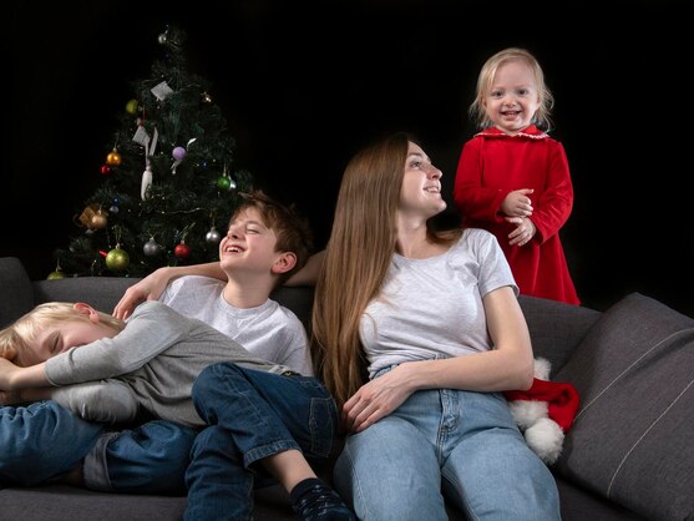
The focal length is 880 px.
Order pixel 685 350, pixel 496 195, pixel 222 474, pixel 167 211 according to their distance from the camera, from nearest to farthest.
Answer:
pixel 222 474
pixel 685 350
pixel 496 195
pixel 167 211

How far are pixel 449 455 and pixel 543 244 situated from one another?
4.46 feet

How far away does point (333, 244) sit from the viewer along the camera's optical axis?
2559 millimetres

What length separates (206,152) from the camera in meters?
3.56

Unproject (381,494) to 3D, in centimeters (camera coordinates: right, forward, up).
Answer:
(7, 186, -49)

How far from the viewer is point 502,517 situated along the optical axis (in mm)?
1778

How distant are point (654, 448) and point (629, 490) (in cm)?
11

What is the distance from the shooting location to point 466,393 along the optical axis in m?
2.18

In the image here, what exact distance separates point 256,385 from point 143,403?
1.07 feet

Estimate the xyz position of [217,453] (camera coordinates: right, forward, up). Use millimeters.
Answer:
(-277, 1882, -411)

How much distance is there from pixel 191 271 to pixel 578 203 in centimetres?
206

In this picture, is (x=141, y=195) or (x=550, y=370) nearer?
(x=550, y=370)

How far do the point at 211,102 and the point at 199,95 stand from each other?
95 mm

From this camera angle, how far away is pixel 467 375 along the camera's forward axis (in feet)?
7.11

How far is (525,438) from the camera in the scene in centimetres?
224

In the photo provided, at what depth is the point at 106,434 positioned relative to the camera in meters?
2.10

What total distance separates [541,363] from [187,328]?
0.98 m

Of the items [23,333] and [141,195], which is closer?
[23,333]

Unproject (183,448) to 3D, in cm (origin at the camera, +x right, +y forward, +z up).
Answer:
(-37, 201, -43)

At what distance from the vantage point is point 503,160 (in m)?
3.18

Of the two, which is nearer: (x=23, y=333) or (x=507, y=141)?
(x=23, y=333)

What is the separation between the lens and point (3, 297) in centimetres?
274

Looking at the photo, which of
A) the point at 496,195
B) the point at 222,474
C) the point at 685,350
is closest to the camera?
the point at 222,474
